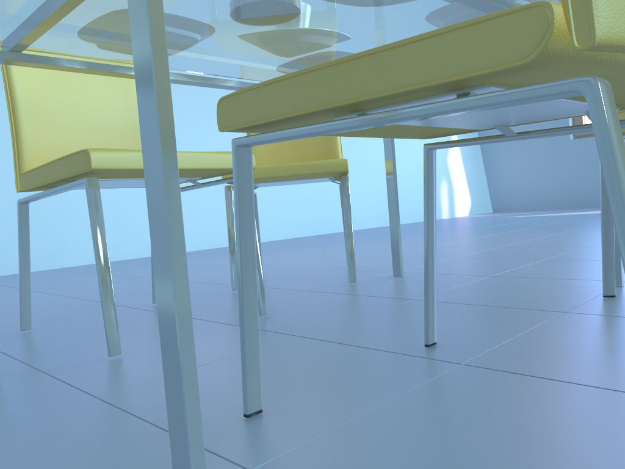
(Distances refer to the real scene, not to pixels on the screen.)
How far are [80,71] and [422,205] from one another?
15.3 ft

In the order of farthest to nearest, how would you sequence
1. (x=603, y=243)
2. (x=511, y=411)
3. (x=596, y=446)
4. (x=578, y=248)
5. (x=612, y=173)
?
(x=578, y=248)
(x=603, y=243)
(x=511, y=411)
(x=596, y=446)
(x=612, y=173)

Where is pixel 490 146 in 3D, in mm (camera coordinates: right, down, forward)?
(2056, -1012, 6254)

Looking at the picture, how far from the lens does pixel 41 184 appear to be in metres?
1.12

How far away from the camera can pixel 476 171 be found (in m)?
6.19

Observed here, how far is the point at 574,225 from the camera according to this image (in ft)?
10.8

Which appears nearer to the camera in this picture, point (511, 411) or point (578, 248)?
point (511, 411)

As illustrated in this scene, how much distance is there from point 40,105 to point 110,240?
220 cm

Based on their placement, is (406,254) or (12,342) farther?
(406,254)

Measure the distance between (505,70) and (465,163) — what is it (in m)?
5.92

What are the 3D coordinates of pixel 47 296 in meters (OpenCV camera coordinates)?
(-0.94, 0.22, 1.93)

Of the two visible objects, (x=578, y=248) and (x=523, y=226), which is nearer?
(x=578, y=248)

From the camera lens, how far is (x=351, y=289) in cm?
154

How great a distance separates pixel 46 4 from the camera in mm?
797

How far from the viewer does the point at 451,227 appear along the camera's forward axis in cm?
407

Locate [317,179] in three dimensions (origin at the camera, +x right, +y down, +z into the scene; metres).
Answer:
(0.02, -0.18, 1.80)

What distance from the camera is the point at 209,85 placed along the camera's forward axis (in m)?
1.23

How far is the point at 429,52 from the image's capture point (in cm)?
42

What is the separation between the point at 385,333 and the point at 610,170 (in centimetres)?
71

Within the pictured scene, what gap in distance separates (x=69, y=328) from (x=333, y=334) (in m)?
0.68

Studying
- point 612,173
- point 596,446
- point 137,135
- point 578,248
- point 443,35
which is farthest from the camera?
point 578,248

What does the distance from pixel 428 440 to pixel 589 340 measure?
0.44 meters

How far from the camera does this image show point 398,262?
5.62ft
